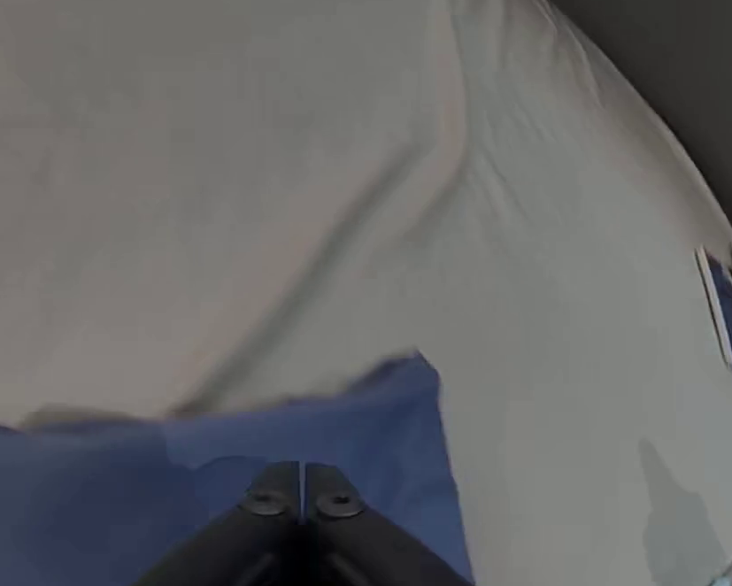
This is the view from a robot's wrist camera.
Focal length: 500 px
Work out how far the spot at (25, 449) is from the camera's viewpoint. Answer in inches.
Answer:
I'd say 6.1 in.
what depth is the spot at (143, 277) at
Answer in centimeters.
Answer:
Around 22.1 cm.
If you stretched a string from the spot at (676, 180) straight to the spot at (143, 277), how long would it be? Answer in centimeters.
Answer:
Straight line: 73.9 cm.
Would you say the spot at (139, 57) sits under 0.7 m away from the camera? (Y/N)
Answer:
Y
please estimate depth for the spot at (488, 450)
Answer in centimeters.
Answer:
I'd say 26.1 cm.
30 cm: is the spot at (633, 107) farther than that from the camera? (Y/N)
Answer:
Y
